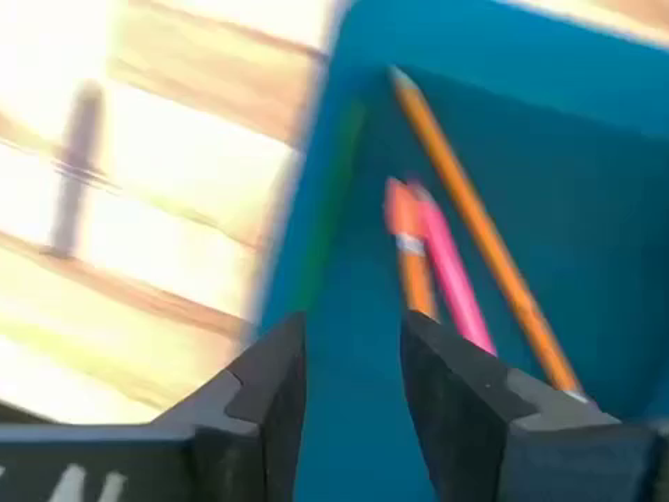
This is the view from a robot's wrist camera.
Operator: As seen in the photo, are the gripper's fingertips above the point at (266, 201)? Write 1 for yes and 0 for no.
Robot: 0
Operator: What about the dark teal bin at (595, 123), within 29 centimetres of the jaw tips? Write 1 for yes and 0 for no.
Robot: 1
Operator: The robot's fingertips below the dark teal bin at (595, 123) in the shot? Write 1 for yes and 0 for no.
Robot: 1
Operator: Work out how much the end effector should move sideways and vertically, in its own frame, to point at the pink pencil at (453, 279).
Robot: right: 5.3 centimetres and down: 2.9 centimetres
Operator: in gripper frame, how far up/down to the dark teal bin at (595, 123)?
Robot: up: 4.0 centimetres
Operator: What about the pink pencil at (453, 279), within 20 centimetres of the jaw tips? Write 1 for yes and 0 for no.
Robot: 1
